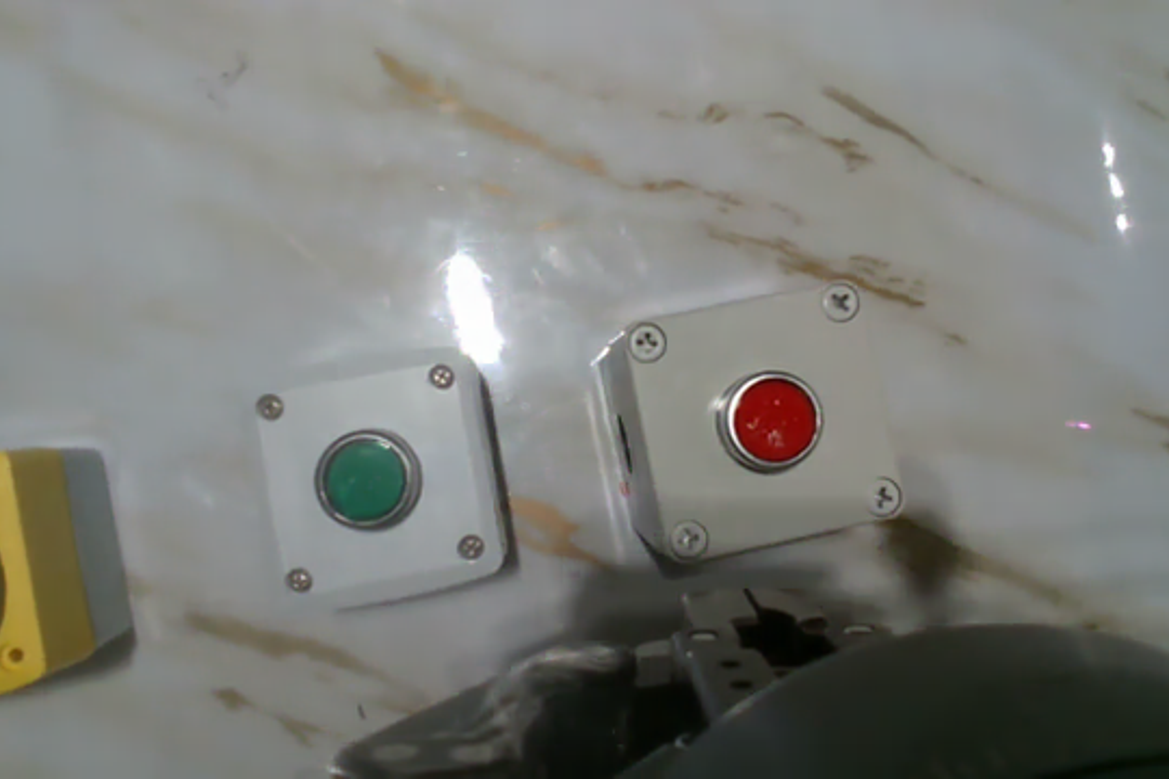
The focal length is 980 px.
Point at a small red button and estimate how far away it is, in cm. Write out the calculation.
Location: (771, 412)
Edges: (744, 389), (807, 452)
Span in the image = √((807 - 744)² + (452 - 389)²) = 89 px
Real span ≈ 2.5 cm
Depth = focal length × real span / span in the image = 980 × 2.5 / 89 = 27.5 cm
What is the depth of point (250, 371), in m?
0.37
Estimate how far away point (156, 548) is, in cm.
36.3
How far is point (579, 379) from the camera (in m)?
0.38
